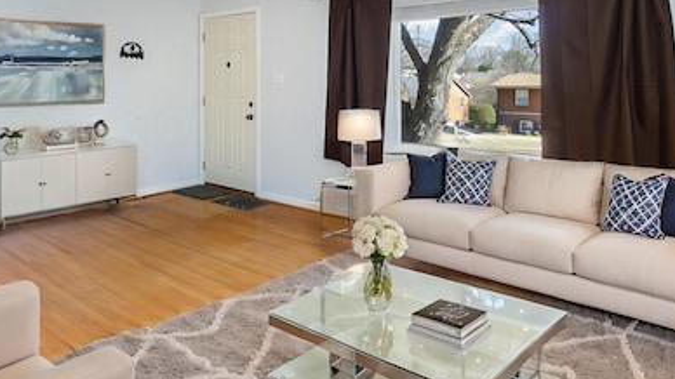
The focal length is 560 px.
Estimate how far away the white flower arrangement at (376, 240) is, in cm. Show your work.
Edges: (351, 237), (407, 237)
True span ≈ 23.2 cm
Span in the image = 407 − 351 = 56 px
Depth = focal length × true span ÷ span in the image = 560 × 23.2 ÷ 56 = 232.0 cm
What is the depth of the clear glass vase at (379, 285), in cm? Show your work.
Edges: (377, 257), (377, 311)
True span ≈ 22.8 cm
Span in the image = 311 − 257 = 54 px
Depth = focal length × true span ÷ span in the image = 560 × 22.8 ÷ 54 = 236.4 cm
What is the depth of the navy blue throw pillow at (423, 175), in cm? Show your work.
Edges: (426, 155), (426, 199)
True span ≈ 31.9 cm
Span in the image = 199 − 155 = 44 px
Depth = focal length × true span ÷ span in the image = 560 × 31.9 ÷ 44 = 406.0 cm
